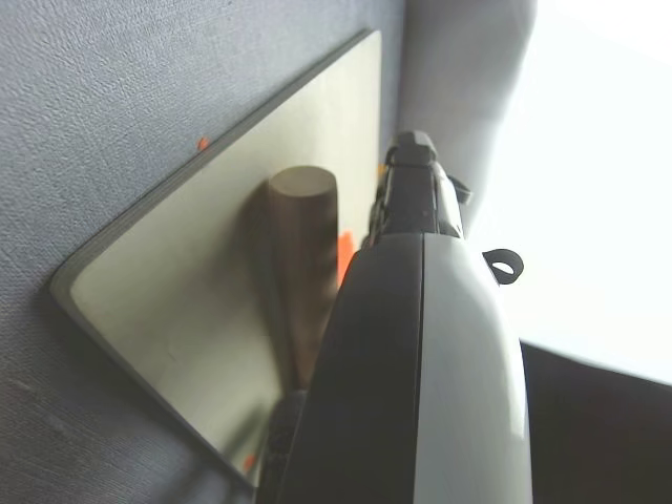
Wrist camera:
Give me the depth of the surface at x=181, y=418. (Unit: m) Number only.
=> 0.122
what depth is the surface at x=330, y=107 at
(Unit: m) Number only.
=> 0.174
Tell me the distance from the viewpoint to the surface at x=13, y=307. (Unit: m) Number only.
=> 0.068
I'd like the distance from the camera to the surface at x=584, y=181. (Unit: m) Number only.
=> 0.346
